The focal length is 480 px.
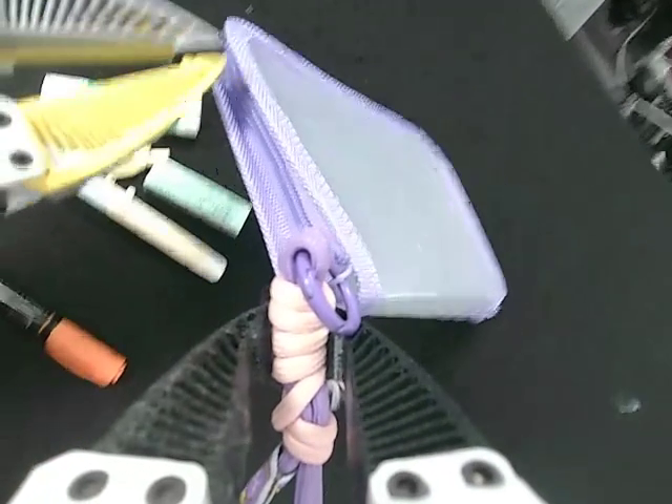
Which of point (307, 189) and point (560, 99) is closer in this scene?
point (307, 189)

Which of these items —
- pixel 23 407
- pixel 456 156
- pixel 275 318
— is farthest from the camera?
pixel 456 156

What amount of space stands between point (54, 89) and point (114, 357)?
6.01 inches

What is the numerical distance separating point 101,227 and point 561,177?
1.073 ft

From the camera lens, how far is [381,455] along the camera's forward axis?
0.272ft

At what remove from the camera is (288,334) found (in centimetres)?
11.7

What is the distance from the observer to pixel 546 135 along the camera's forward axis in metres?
0.371

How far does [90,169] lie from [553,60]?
14.86 inches

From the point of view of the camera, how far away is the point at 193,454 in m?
0.082

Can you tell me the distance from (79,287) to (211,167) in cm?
10.0

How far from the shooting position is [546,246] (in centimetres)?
35.8

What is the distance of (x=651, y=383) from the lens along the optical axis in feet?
1.219

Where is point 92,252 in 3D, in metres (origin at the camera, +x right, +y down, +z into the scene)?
(-0.132, 0.003, 0.266)

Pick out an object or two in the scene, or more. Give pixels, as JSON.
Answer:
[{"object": "purple ring", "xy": [315, 282]}, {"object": "pull cord", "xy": [299, 361]}]

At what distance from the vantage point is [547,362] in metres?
0.346

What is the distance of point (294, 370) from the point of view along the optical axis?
0.386ft

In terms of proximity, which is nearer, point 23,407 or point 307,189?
point 307,189

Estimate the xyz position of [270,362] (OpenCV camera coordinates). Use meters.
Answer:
(-0.015, 0.029, 0.118)
